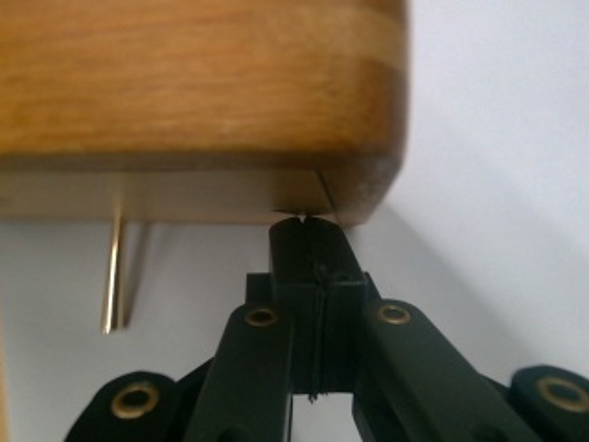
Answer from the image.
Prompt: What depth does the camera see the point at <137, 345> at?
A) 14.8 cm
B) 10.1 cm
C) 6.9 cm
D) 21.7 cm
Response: A

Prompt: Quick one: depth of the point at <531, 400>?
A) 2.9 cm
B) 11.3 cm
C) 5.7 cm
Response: C

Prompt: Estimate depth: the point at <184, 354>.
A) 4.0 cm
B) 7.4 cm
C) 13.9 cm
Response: C

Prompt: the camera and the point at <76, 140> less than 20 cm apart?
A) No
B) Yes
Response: B

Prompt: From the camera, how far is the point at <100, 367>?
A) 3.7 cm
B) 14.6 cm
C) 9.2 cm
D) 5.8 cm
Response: B

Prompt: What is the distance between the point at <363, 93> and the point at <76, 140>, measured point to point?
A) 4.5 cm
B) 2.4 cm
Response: A

